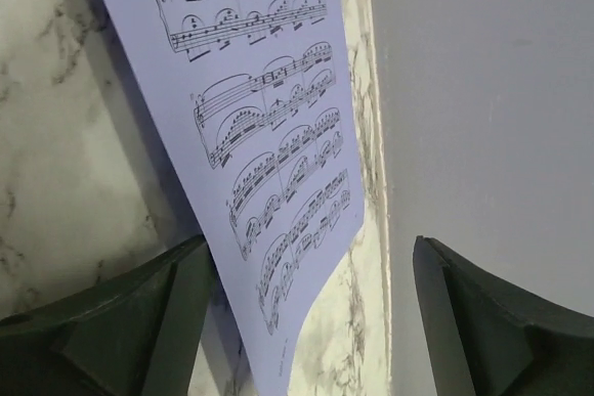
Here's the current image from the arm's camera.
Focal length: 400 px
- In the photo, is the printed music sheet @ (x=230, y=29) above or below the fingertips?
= above
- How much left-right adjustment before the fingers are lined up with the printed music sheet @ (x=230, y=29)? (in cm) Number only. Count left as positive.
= 3.8
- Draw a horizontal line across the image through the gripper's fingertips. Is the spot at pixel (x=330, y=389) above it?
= nope
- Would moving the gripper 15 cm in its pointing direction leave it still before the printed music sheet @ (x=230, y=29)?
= nope
